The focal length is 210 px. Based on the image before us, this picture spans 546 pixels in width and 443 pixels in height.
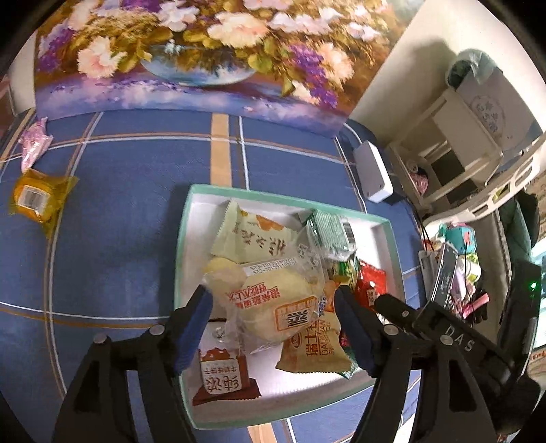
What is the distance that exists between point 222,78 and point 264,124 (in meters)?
0.109

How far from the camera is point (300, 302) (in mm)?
141

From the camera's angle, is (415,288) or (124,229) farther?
(415,288)

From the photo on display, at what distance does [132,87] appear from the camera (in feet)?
0.654

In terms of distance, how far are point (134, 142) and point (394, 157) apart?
0.616 metres

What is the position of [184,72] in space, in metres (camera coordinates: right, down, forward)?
(-0.126, -0.230, 0.213)

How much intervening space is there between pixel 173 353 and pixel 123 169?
0.761 ft

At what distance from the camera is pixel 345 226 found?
9.61 inches

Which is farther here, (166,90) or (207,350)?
(166,90)

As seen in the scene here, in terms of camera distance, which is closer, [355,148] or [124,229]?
[124,229]

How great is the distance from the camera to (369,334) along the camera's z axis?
0.232 ft

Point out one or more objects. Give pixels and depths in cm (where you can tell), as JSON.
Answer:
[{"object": "flower painting", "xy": [191, 50]}, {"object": "blue table", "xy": [129, 211], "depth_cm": 18.6}]

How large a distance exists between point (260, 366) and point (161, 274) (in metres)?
0.133

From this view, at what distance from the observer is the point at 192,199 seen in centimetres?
20.2

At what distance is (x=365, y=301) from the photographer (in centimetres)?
20.2

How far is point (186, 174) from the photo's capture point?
229 mm

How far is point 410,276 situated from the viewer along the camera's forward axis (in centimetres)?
32.5

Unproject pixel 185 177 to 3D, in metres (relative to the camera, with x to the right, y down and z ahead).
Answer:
(-0.104, -0.067, 0.228)
